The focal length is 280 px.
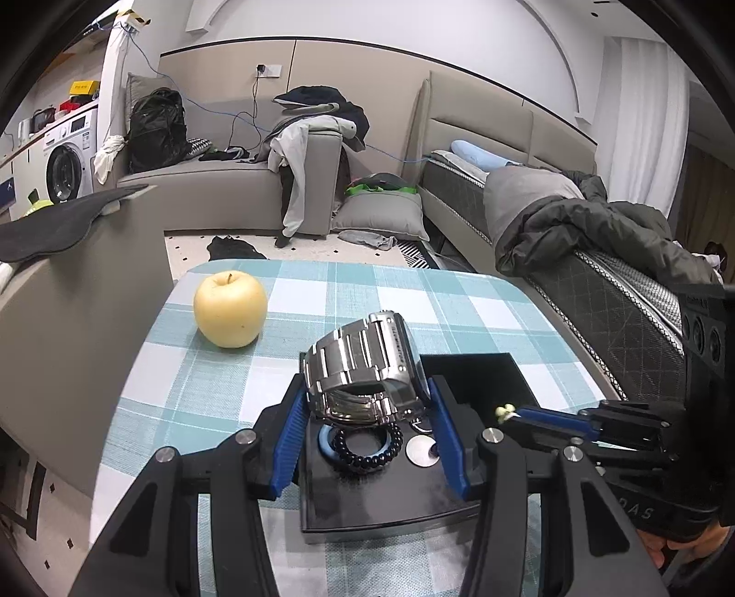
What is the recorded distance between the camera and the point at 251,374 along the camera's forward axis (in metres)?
0.244

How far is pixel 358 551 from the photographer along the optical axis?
140 mm

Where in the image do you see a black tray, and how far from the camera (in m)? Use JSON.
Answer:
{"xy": [477, 372], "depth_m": 0.225}

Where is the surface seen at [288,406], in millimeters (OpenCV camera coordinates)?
(-27, 32, 92)

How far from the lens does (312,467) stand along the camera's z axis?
18.6 centimetres

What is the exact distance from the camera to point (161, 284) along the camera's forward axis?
0.335 m

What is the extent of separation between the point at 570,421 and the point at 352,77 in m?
1.961

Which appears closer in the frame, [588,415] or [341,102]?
[588,415]

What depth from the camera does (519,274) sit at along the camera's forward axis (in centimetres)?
72.9

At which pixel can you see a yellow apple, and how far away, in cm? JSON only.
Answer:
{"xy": [230, 309], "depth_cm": 22.5}

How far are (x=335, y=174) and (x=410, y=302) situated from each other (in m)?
0.975

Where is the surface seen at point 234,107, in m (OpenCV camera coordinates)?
(-0.757, -1.181, 1.170)

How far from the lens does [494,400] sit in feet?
0.734

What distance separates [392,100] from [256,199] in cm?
113.6

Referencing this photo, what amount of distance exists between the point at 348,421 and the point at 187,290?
309 millimetres

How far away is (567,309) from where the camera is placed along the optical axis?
2.079ft

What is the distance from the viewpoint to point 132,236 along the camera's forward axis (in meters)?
0.246

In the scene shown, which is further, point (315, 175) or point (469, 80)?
point (469, 80)

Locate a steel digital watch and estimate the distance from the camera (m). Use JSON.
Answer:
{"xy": [368, 368], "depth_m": 0.086}

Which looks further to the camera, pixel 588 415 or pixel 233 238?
pixel 233 238
